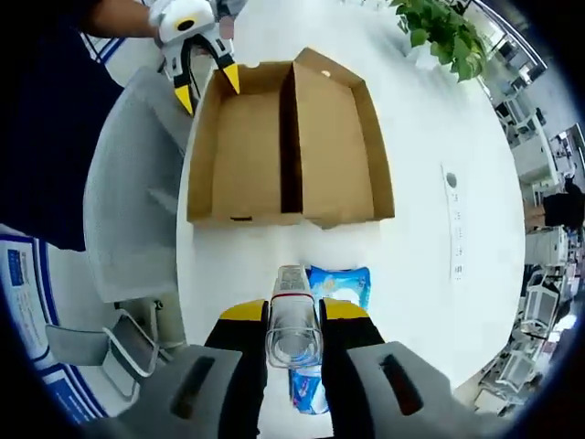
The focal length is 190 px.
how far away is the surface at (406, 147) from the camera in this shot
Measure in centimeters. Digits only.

34.8

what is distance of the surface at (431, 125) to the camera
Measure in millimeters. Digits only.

362

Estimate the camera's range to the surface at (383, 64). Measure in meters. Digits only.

0.390

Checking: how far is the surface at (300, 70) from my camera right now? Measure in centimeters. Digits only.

27.3

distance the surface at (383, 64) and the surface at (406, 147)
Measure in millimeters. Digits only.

305

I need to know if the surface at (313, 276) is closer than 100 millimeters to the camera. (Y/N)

N

